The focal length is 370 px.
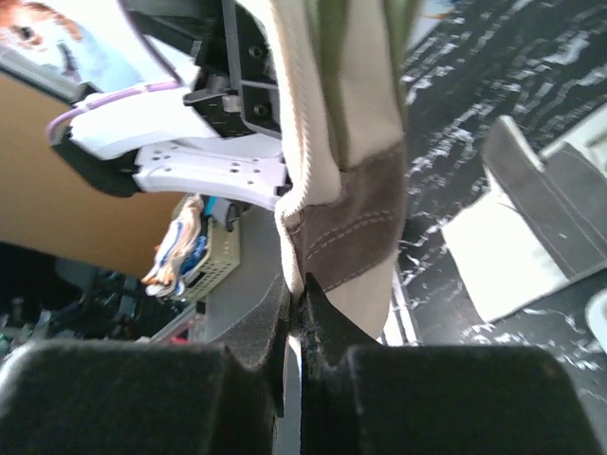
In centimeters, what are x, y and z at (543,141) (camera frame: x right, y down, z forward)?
(26.3, -9.9, 40.4)

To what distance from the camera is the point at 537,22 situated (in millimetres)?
465

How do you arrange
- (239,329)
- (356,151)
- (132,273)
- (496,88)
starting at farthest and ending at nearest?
1. (132,273)
2. (496,88)
3. (356,151)
4. (239,329)

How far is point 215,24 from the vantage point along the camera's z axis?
0.848 feet

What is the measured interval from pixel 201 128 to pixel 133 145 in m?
0.12

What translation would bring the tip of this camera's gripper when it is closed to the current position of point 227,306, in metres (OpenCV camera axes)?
(-0.164, 0.143, 0.654)

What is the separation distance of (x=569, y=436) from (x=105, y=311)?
2951 millimetres

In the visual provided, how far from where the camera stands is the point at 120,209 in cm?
115.3

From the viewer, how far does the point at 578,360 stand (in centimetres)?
31.4

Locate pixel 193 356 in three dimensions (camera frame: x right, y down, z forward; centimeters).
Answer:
(-1.0, 1.1, 3.2)

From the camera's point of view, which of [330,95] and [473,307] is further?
[473,307]

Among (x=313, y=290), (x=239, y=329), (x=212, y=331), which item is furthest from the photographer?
(x=212, y=331)

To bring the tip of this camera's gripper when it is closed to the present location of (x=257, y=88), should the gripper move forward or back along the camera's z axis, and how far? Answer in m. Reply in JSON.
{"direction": "forward", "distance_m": 0.055}

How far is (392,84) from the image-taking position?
5.36 inches

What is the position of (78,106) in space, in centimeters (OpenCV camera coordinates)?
(-26.5, -14.7, 43.2)

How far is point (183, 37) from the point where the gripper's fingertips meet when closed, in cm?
22.9

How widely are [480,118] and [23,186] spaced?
3.765ft

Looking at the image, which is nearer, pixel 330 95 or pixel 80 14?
pixel 330 95

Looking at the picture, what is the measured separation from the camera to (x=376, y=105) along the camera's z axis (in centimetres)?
13.8

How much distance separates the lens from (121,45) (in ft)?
2.08

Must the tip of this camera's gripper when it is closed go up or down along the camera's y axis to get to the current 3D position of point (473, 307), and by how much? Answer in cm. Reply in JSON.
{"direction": "down", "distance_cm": 6.3}

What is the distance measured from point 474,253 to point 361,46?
351 millimetres

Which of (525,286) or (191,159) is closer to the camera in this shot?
(525,286)

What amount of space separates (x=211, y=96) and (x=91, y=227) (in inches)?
41.94

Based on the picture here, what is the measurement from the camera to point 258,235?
2.654 feet

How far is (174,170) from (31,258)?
2368mm

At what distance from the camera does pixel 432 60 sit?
589 mm
